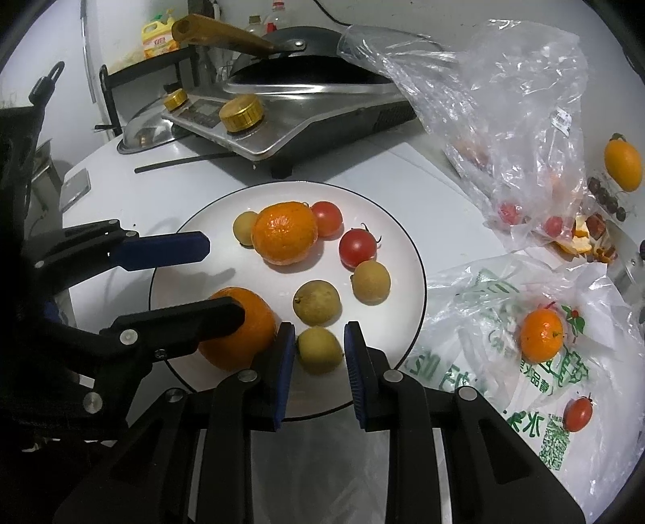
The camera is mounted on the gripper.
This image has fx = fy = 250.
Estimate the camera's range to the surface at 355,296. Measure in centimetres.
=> 16.3 centimetres
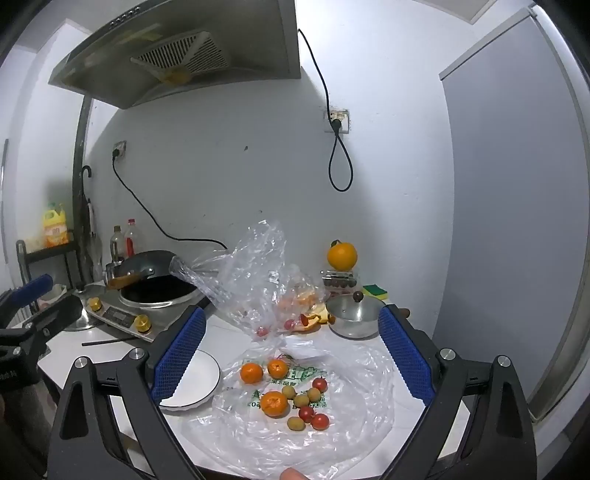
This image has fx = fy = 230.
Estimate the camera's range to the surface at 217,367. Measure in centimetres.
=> 37.7 centimetres
